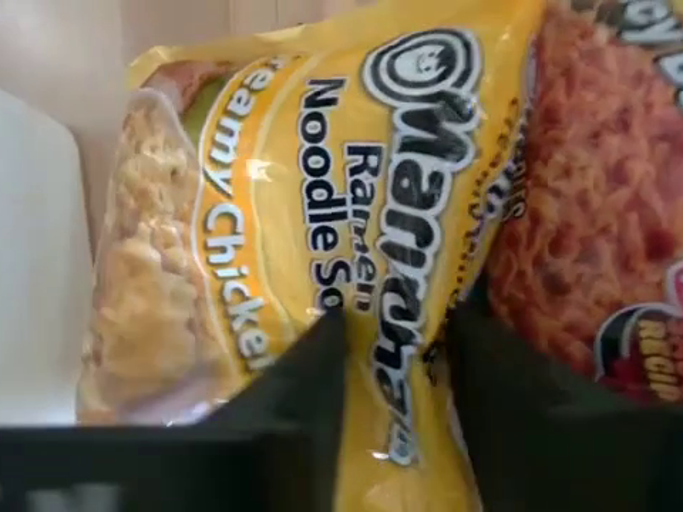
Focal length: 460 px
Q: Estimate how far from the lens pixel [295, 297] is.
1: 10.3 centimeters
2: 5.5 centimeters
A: 1
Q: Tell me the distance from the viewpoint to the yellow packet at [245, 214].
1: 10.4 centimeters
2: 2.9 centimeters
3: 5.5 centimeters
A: 1
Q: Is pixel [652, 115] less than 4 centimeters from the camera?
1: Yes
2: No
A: 2
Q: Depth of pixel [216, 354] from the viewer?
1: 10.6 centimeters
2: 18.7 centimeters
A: 1
